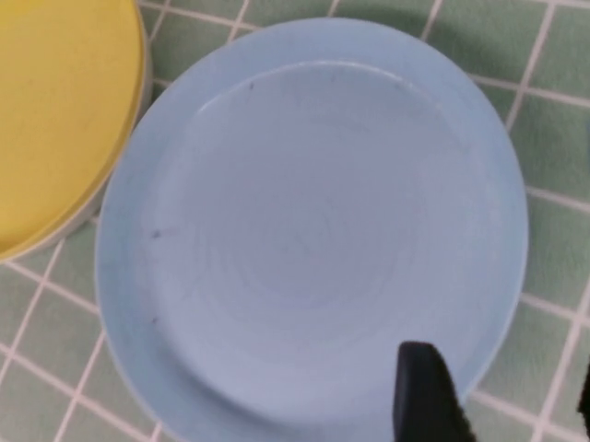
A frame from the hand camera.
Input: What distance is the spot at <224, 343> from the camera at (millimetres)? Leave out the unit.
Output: 257
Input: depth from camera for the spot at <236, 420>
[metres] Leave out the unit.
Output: 0.241
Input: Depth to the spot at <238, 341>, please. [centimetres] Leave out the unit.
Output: 25.6
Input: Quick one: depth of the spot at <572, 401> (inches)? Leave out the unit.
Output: 8.3
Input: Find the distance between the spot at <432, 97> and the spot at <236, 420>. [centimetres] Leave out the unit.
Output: 16.5
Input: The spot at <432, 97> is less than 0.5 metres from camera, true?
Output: yes
